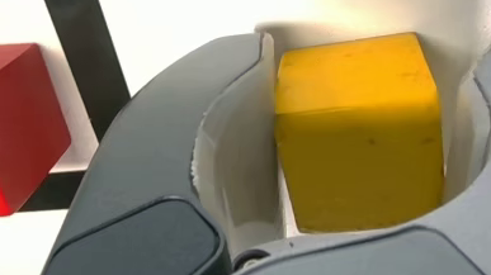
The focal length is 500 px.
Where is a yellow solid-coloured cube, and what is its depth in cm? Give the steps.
Pixel: (359, 148)
Edges: (278, 147), (439, 123)
Size in pixels = √((439 − 278)² + (147 − 123)²) = 163 px
Physical size ≈ 3.8 cm
Distance from the camera = focal length × physical size ÷ size in pixels = 500 × 3.8 ÷ 163 = 11.7 cm
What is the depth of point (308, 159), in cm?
12.0
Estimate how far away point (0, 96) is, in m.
0.143
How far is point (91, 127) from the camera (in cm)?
17.4
